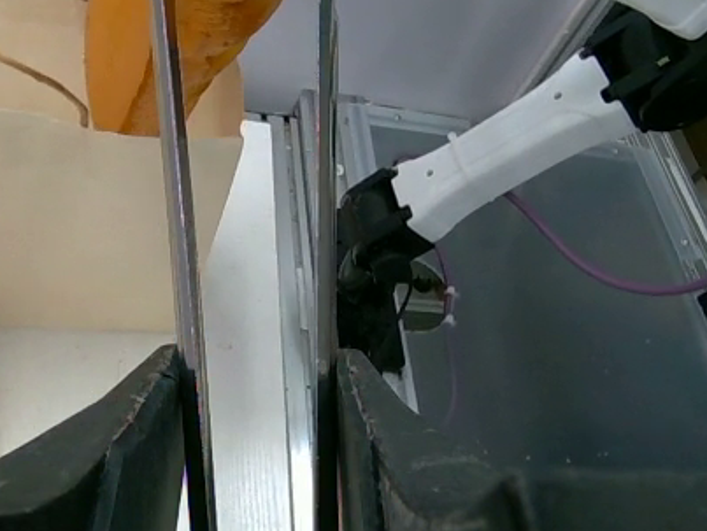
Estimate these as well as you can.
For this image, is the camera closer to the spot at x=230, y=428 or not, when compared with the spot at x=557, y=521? no
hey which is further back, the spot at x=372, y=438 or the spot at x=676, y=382 spot at x=676, y=382
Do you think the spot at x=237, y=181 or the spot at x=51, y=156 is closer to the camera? spot at x=51, y=156
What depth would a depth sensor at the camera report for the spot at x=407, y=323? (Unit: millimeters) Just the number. 744
